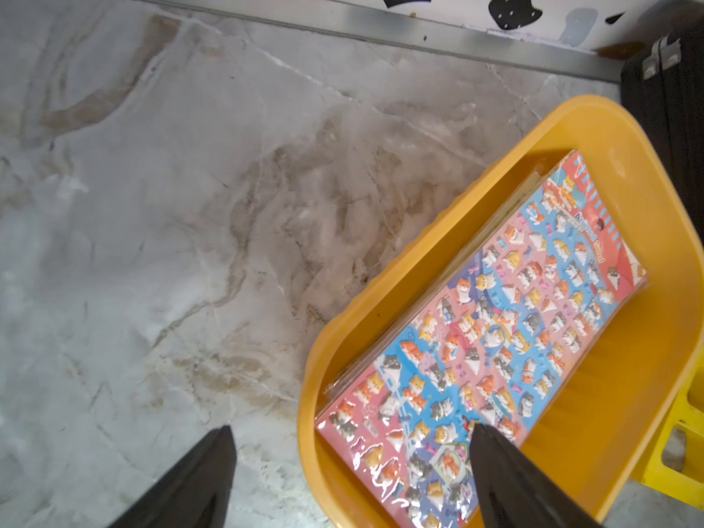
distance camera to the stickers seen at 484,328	16.7 cm
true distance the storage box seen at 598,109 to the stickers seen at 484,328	12.6 cm
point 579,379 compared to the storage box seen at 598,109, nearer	the storage box seen at 598,109
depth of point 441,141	20.6 cm
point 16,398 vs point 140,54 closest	point 16,398
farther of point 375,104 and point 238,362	point 375,104
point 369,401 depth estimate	14.4 cm
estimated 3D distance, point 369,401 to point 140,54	20.2 cm
